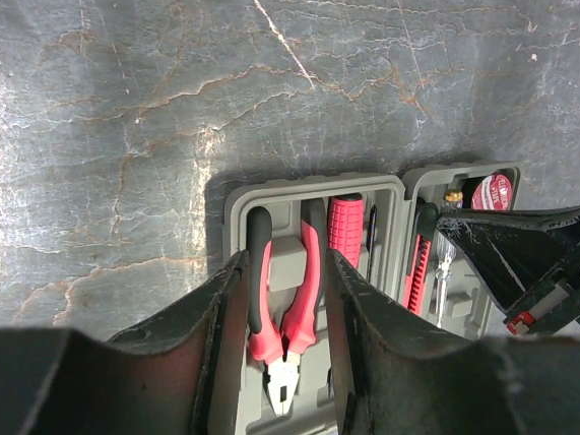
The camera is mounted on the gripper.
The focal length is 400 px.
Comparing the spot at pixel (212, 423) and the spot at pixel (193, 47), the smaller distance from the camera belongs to the spot at pixel (212, 423).
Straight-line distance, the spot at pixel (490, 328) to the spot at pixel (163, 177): 38 centimetres.
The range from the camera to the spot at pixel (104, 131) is 19 centimetres.
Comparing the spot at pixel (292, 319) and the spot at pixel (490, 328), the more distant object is the spot at pixel (490, 328).
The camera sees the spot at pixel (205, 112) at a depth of 21 centimetres.
